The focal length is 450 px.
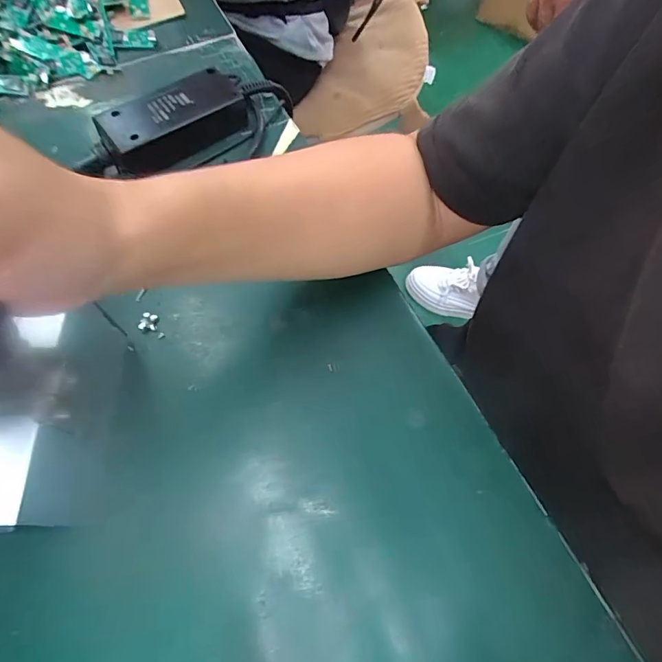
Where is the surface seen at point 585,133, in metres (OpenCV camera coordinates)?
(0.126, -0.097, 0.220)

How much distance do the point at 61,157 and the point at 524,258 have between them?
0.39m

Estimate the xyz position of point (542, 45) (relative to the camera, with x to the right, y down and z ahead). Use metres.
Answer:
(0.110, -0.148, 0.232)

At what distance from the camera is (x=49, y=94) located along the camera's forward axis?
415 millimetres

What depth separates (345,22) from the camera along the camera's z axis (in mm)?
787

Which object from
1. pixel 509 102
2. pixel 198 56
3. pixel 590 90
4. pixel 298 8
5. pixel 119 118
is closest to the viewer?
pixel 590 90

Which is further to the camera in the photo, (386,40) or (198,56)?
(386,40)

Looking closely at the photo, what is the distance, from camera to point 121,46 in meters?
0.44

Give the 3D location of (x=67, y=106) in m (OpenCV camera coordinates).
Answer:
(-0.243, -0.208, 0.412)

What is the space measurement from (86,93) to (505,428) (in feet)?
1.56

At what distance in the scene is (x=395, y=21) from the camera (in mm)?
795

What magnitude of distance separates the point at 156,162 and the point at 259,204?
195 millimetres

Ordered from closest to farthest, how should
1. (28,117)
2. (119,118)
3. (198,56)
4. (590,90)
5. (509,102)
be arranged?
(590,90) < (509,102) < (119,118) < (28,117) < (198,56)

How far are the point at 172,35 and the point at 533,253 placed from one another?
0.42 meters

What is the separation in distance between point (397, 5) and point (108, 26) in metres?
0.55

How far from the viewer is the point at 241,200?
0.22 metres

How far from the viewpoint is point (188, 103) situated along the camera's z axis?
0.37 metres

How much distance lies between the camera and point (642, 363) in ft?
0.79

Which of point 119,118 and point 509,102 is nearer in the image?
point 509,102

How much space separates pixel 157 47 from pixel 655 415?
0.53 metres

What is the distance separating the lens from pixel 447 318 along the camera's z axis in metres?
0.36

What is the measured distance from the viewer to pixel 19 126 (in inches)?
15.76

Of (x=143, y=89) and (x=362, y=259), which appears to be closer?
(x=362, y=259)
